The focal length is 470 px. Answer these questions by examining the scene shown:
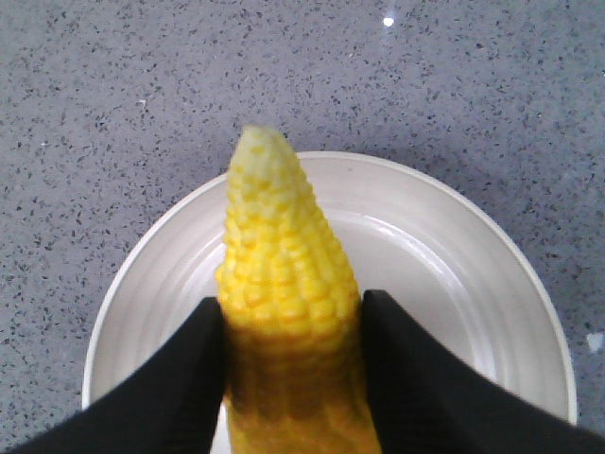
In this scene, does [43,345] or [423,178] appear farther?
[43,345]

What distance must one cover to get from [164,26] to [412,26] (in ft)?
0.448

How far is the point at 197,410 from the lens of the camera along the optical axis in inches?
3.29

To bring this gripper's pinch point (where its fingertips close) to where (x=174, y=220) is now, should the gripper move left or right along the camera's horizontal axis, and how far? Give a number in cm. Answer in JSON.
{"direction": "left", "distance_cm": 5.3}

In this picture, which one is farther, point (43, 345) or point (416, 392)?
point (43, 345)

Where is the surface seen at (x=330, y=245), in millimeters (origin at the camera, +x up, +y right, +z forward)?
(-9, 9, 111)

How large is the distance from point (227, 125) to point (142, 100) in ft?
0.162

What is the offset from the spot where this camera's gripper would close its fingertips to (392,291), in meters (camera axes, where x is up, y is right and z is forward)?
(-0.009, 0.047, 0.097)

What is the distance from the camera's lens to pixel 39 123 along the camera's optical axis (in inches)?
10.01

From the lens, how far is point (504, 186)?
232 mm

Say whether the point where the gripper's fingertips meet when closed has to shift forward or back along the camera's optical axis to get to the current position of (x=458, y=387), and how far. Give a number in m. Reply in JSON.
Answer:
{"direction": "back", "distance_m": 0.046}

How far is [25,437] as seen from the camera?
0.222 m

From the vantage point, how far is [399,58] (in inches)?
9.81

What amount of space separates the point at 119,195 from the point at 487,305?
0.185 meters

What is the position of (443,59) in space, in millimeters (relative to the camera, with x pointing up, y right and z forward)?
(78, 80, 248)

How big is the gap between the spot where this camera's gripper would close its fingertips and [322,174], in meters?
0.105

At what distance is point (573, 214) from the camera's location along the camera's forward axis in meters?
0.228

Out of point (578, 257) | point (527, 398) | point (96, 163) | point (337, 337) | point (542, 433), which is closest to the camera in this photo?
point (542, 433)

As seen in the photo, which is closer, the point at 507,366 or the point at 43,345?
the point at 507,366

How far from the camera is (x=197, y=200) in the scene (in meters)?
0.212

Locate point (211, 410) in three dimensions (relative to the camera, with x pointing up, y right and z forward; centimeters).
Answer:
(-4.2, -1.7, 9.7)

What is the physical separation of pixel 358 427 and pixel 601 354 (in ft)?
0.534

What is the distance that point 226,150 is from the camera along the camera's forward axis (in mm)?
241

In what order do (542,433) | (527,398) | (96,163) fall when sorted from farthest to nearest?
(96,163), (527,398), (542,433)

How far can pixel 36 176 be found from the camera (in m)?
0.248

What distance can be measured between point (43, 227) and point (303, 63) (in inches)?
6.31

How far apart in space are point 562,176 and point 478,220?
0.207 ft
